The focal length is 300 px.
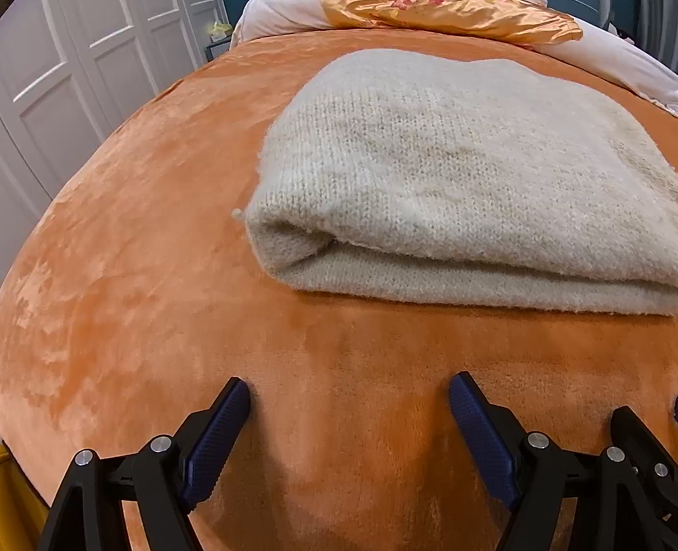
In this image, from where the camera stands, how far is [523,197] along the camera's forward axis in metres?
0.086

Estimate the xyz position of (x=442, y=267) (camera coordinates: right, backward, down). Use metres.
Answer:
(0.039, -0.110, -0.004)

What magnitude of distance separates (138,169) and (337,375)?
0.291 m

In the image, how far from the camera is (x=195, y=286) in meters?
0.142

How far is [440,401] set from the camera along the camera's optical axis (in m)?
0.097

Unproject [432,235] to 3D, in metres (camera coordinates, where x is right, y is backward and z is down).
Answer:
(0.029, -0.092, -0.013)

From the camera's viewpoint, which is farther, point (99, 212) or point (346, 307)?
point (99, 212)

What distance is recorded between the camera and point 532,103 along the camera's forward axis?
0.368 ft

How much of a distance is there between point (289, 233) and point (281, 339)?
0.045m

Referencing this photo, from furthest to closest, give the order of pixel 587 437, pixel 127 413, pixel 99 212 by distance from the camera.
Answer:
pixel 99 212 > pixel 127 413 > pixel 587 437

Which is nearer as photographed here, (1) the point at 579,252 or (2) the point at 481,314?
(1) the point at 579,252

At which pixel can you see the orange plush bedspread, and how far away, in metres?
(129,292), 0.147 metres

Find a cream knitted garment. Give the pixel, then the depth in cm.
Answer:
[471, 179], 9.1 cm

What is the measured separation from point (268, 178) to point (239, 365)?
7.2cm

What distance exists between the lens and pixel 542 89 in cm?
14.1

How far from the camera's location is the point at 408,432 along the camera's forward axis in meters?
0.092

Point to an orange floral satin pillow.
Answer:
(446, 8)

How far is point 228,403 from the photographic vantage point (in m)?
0.089

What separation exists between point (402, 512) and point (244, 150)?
0.252 m

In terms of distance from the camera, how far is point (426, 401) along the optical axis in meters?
0.098
